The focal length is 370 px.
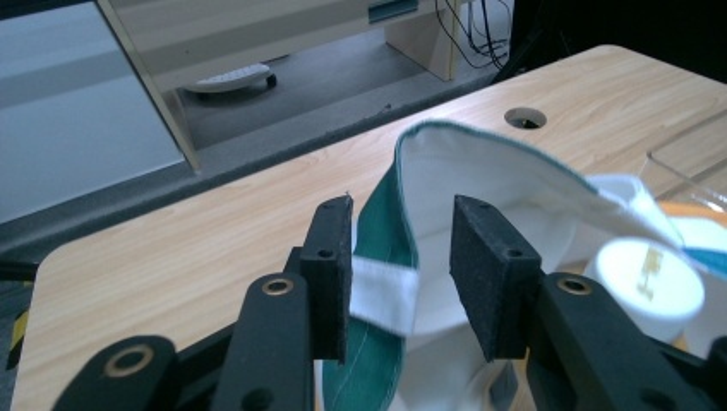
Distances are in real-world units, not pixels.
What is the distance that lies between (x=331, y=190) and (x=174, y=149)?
1175 millimetres

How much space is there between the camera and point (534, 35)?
4.455ft

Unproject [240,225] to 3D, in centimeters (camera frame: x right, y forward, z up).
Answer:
(-12.5, 37.6, -2.0)

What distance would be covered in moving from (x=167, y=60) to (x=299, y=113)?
58.9 cm

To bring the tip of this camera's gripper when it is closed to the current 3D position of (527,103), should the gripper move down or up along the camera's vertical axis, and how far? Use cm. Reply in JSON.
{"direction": "up", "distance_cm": 14.0}

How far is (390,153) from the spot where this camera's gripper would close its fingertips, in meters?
0.33

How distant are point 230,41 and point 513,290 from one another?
4.545 feet

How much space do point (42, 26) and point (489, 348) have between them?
1.35 metres

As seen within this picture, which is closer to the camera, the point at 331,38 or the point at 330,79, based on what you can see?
the point at 331,38

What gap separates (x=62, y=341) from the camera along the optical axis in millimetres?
303

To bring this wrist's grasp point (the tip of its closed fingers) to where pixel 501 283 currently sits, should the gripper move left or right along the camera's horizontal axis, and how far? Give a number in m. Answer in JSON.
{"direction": "right", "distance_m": 0.018}

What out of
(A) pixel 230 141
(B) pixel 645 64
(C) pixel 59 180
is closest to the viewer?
(B) pixel 645 64

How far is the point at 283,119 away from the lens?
5.398 feet

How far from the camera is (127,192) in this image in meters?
1.35

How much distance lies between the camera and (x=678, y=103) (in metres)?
0.45

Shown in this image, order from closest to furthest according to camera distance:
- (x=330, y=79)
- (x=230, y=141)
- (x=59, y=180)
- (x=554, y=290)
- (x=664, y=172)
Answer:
(x=554, y=290) → (x=664, y=172) → (x=59, y=180) → (x=230, y=141) → (x=330, y=79)

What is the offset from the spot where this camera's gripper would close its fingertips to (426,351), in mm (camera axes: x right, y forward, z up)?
(32, 133, -90)

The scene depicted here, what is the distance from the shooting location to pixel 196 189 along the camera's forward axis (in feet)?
4.47

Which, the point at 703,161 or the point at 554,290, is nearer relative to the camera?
the point at 554,290

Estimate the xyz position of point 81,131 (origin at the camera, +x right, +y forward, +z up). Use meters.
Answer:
(-0.901, 1.175, 0.239)

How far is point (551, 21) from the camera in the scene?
1.30 meters

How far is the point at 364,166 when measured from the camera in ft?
1.39

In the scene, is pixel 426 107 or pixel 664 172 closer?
pixel 664 172

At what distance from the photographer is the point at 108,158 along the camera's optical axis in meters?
1.27

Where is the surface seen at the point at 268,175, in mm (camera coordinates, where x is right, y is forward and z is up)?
(-110, 428, 35)

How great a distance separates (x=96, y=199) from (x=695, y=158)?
1613mm

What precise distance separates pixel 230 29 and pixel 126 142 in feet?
1.72
